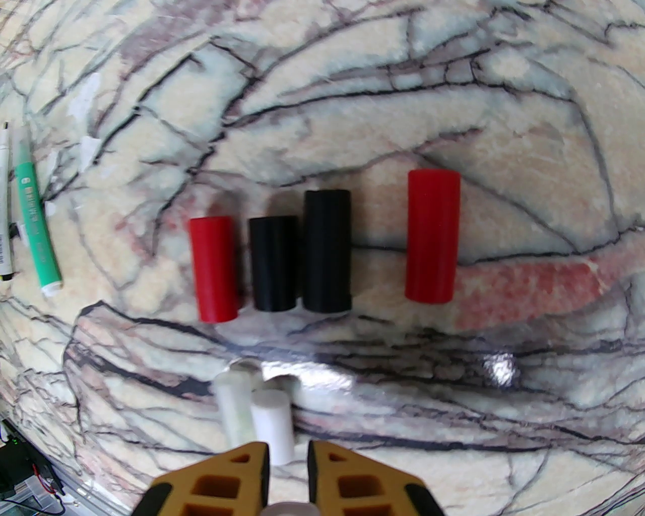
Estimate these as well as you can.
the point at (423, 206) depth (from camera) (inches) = 3.5
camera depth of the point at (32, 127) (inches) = 7.0
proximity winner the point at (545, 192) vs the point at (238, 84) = point at (545, 192)
